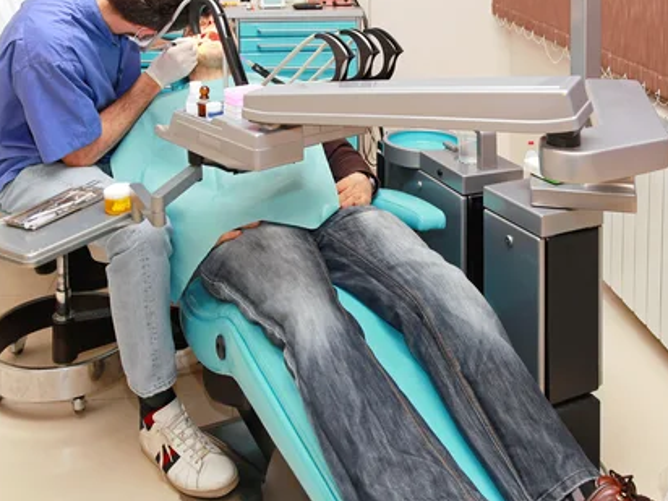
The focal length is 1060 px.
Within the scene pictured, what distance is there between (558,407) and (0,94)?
148cm

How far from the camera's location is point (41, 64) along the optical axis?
2.40 m

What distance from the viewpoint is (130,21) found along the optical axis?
2492 millimetres

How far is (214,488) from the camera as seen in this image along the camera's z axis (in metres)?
2.34

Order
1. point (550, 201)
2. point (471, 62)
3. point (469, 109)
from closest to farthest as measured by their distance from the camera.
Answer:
point (469, 109) < point (550, 201) < point (471, 62)

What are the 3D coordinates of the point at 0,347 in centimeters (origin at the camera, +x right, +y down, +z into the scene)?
(-92, 27, 293)

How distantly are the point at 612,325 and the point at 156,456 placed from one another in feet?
4.89

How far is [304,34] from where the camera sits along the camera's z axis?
425 cm

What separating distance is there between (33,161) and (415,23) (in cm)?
264

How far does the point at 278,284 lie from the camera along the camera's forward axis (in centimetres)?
211

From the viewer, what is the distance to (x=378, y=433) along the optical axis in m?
1.88

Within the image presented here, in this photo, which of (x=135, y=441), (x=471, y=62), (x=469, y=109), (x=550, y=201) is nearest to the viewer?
(x=469, y=109)

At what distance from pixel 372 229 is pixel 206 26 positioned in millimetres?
723

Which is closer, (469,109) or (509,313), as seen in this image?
(469,109)

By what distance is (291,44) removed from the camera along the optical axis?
426cm

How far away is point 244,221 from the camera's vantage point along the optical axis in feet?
7.47

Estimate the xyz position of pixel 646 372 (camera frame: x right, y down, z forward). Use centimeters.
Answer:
(86, 33, 294)

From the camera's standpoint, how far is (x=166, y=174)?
2.50 m

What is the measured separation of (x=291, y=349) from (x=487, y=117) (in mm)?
693

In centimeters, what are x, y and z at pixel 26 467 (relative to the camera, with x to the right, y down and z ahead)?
(-73, 52, 252)

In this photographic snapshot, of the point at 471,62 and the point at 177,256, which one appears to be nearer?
the point at 177,256

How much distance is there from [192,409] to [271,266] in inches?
30.8
